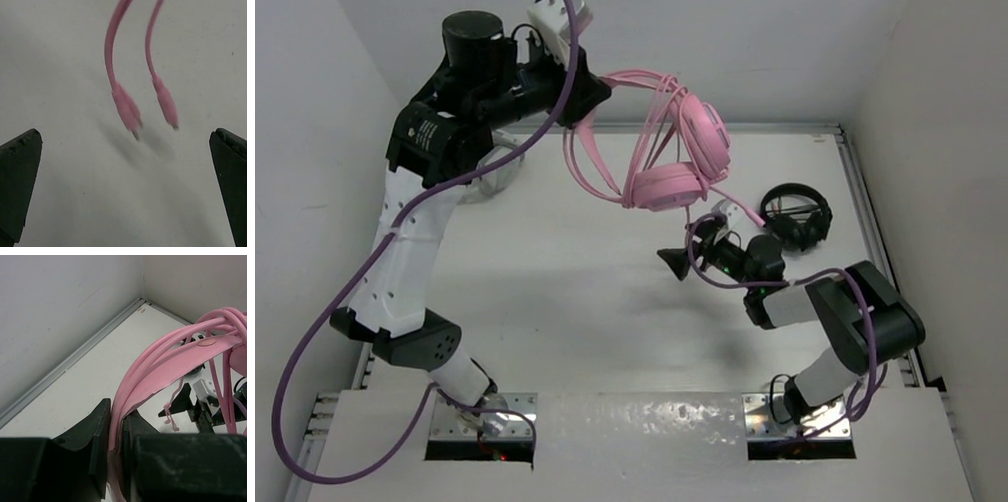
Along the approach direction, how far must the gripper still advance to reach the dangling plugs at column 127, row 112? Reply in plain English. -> 3.9 in forward.
